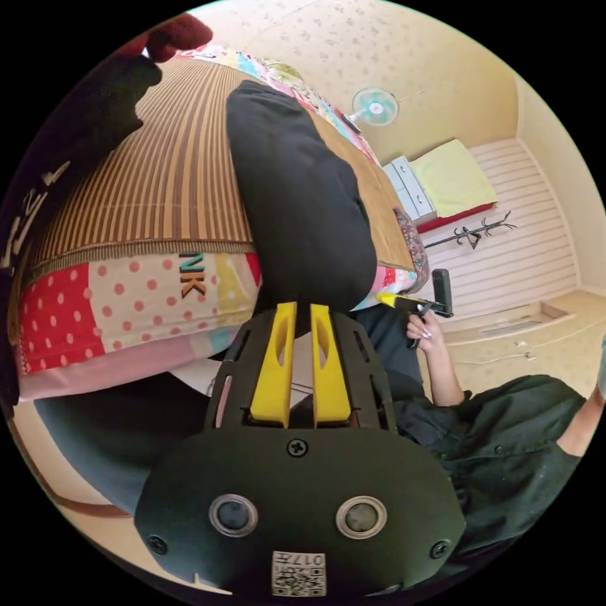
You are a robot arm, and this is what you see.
Which one is closer up, the surface at (451, 268) or the surface at (211, 334)? Use a full sentence.
Answer: In this photo, of the surface at (451, 268) and the surface at (211, 334), the one closer to the camera is the surface at (211, 334).
Tell me how far into the scene the surface at (441, 226) sits, measured from the camera. No need to be exact. Use a full sentence.
Answer: The estimated depth of the surface at (441, 226) from the camera is 2046 mm.
Which is the far one, the surface at (207, 303) or the surface at (408, 254)? Use a full sentence.
Answer: Of the surface at (207, 303) and the surface at (408, 254), the one with the larger depth is the surface at (408, 254).
Taking the surface at (285, 451) as the closer one, how much farther is the surface at (378, 233)? No need to be exact. Use a full sentence.
Answer: The range offset of the surface at (378, 233) beyond the surface at (285, 451) is 595 mm.
